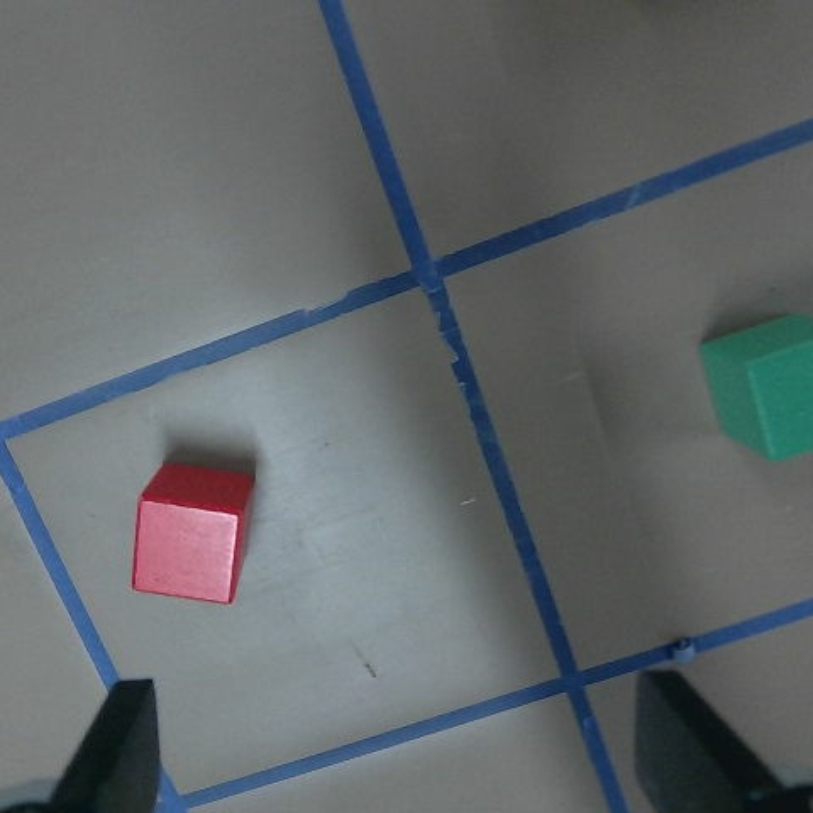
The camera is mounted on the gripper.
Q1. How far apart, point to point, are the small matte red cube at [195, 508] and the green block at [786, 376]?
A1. I get 267 mm.

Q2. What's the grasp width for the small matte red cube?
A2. 50 mm wide.

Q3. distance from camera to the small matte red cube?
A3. Its depth is about 359 mm.

